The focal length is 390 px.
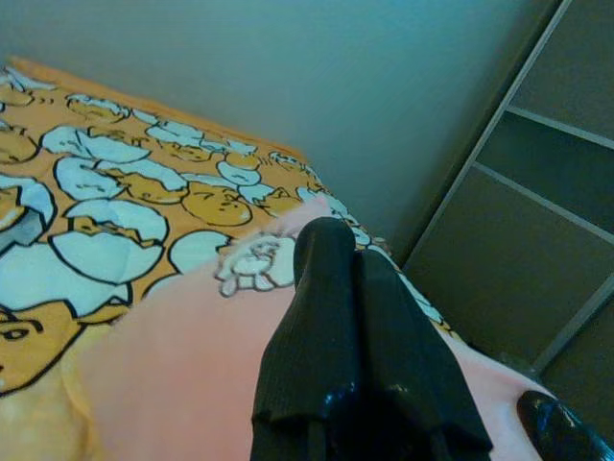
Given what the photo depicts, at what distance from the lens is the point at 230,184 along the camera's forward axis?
859 mm

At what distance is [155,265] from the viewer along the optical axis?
1.731ft

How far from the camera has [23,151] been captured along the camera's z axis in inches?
24.93

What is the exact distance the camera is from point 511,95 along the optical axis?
1.430 metres

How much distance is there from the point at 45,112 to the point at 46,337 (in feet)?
2.008

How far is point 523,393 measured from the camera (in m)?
0.231

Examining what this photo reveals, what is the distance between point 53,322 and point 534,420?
41.9cm

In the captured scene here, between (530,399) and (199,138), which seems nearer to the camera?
(530,399)

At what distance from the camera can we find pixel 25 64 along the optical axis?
0.943m

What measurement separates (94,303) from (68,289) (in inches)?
1.33

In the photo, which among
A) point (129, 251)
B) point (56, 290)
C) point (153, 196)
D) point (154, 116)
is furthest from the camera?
point (154, 116)

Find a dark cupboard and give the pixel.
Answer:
(536, 193)

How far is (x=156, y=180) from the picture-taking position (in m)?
0.743

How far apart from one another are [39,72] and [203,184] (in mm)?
550

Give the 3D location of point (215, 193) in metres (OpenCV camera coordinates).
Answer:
(-0.193, -0.077, 0.795)

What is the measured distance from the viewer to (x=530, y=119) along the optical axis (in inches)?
53.30

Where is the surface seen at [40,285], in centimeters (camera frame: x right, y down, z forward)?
(-29.1, 5.8, 41.8)

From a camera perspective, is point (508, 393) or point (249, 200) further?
point (249, 200)
